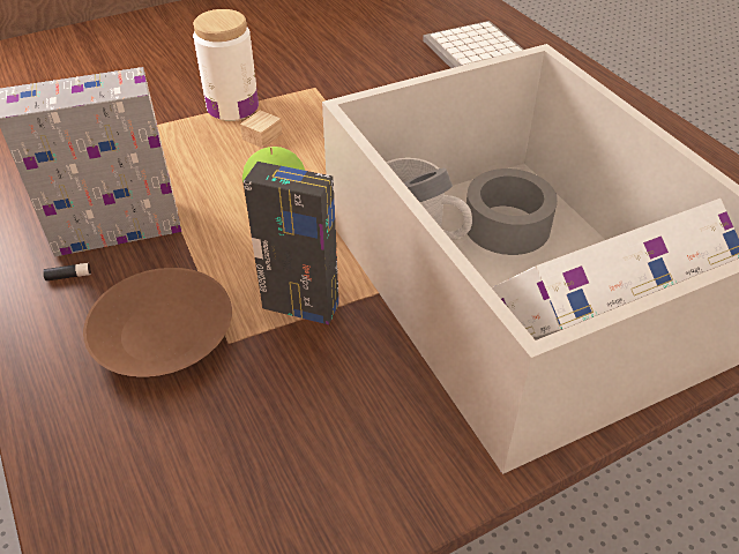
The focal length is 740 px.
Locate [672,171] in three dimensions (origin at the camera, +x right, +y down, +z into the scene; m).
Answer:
(0.313, -0.109, 0.760)

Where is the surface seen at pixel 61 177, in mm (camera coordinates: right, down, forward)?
(-340, -110, 812)

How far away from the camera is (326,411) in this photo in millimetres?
727

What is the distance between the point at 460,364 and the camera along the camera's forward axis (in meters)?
0.686

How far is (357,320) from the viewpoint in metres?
0.812

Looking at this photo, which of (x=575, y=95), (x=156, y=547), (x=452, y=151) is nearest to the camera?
(x=156, y=547)

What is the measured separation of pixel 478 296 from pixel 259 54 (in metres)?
0.788

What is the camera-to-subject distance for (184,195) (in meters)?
0.965

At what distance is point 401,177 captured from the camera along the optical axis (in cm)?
88.2

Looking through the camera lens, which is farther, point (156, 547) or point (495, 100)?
point (495, 100)

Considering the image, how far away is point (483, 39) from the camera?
1233 mm

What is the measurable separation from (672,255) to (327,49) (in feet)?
2.554

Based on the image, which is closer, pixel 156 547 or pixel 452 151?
pixel 156 547

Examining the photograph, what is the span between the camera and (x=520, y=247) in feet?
2.857

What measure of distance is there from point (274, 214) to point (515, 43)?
70.1cm

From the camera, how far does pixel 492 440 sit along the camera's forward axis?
2.208ft

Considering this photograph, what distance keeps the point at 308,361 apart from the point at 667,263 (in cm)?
36.3

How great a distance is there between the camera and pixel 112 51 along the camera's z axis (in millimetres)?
1242

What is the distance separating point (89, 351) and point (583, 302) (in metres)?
0.488

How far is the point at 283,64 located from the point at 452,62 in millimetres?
276

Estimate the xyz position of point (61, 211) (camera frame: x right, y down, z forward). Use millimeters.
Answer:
(-352, -75, 842)

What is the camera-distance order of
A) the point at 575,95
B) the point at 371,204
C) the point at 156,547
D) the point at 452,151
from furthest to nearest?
the point at 452,151
the point at 575,95
the point at 371,204
the point at 156,547

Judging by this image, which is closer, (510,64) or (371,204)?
(371,204)
